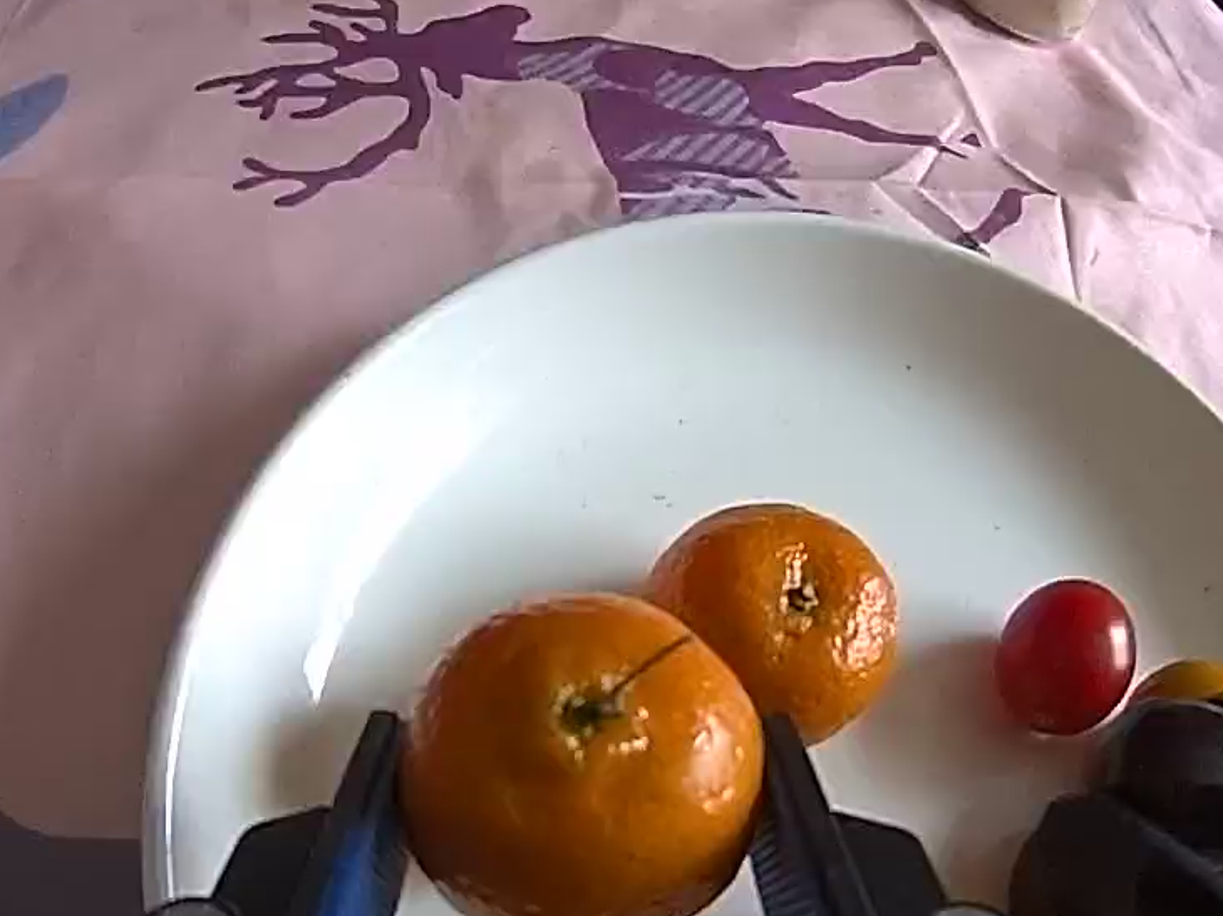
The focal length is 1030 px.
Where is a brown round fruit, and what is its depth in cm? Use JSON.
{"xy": [578, 782], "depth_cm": 9.4}
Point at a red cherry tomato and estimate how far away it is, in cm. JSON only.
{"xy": [1063, 662], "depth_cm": 18.1}
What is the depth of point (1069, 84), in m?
0.343
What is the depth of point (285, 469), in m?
0.170
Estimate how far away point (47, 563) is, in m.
0.187
